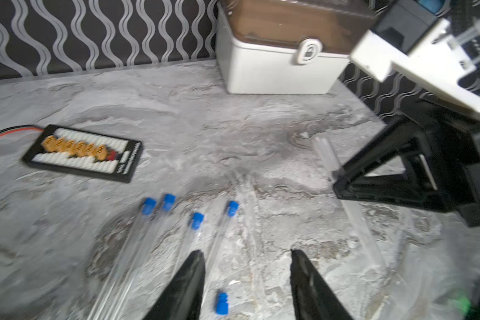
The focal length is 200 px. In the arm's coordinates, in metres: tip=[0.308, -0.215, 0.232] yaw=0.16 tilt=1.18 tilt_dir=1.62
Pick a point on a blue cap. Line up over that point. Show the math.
Blue cap: at (221, 300)
Going straight down, the gripper lands at: (204, 306)
Offset right in the image: about 0.020 m
Offset up in the image: about 0.006 m
Image right, in the arm's axes = (cos(yaw), sin(yaw)) = (cos(0.16), sin(0.16)) = (0.987, 0.159)
Image up, in the arm's axes = (-sin(yaw), cos(yaw)) = (-0.159, 0.987)
Move = offset right * image right + offset up * image up = 0.020 * (0.987, 0.159) + 0.006 * (-0.159, 0.987) = (0.019, 0.009) m
Target = tip + move = (0.308, -0.215) + (0.019, 0.009) = (0.327, -0.206) m
Distance to move = sqrt(0.019^2 + 0.009^2) = 0.021 m
Lined up already (within 0.02 m)? 0.021 >= 0.02, so no
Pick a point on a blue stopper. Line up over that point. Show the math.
Blue stopper: at (233, 206)
Going straight down, the gripper lands at: (204, 306)
Offset right in the image: about 0.028 m
Offset up in the image: about 0.122 m
Image right, in the arm's axes = (cos(yaw), sin(yaw)) = (cos(0.16), sin(0.16)) = (0.987, 0.159)
Image up, in the arm's axes = (-sin(yaw), cos(yaw)) = (-0.159, 0.987)
Move = offset right * image right + offset up * image up = 0.028 * (0.987, 0.159) + 0.122 * (-0.159, 0.987) = (0.008, 0.125) m
Target = tip + move = (0.308, -0.215) + (0.008, 0.125) = (0.316, -0.090) m
Distance to move = sqrt(0.008^2 + 0.125^2) = 0.125 m
Lined up already (within 0.02 m)? 0.125 >= 0.02, so no
